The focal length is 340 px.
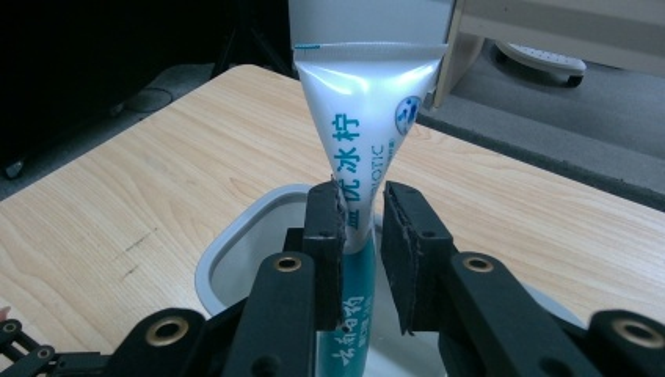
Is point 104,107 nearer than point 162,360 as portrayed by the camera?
No

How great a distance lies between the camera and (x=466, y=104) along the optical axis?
1472mm

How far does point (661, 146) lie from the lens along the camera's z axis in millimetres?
1267

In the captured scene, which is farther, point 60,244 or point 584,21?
point 584,21

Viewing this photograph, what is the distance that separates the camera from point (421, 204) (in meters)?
0.088

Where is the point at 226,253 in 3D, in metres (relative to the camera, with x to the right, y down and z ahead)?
(-0.048, 0.030, 0.156)

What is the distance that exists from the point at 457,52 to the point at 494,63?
453 millimetres

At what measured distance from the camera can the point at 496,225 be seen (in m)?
0.294

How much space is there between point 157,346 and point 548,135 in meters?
1.556

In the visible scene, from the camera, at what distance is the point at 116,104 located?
1.392 meters

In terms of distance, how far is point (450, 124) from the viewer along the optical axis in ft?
4.522

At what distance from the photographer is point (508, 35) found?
1.141m

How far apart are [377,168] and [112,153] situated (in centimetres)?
37.5

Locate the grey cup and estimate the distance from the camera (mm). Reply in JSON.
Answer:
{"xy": [236, 259], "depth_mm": 164}

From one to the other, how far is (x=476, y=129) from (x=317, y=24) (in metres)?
0.803

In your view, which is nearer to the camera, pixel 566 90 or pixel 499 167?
pixel 499 167

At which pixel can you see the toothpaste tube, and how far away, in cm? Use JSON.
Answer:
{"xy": [366, 134], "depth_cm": 8.4}

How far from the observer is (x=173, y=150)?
369 mm

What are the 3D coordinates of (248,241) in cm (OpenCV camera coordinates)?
(-4.1, 2.6, 16.8)
